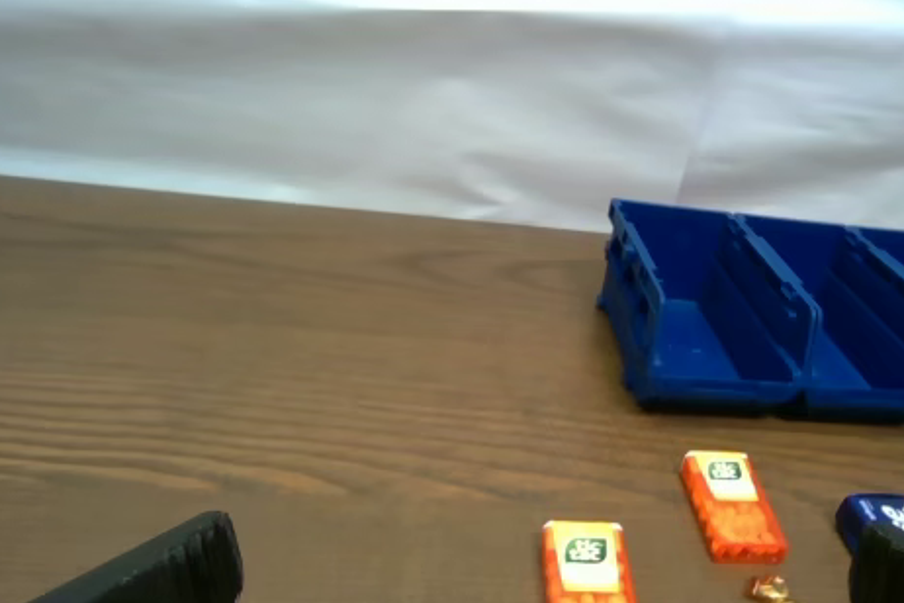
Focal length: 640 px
<question>If the gripper were to line up with the blue box seen at (869, 508), would it shift left or right?</question>
<answer>right</answer>
<question>In this image, how far are the gripper's fingertips from the blue tray seen at (795, 314) (cm)?</question>
<answer>33.7</answer>
<question>What's the forward offset of the blue box seen at (869, 508) from the fingertips along the tool axis (cm)?</question>
<answer>18.7</answer>
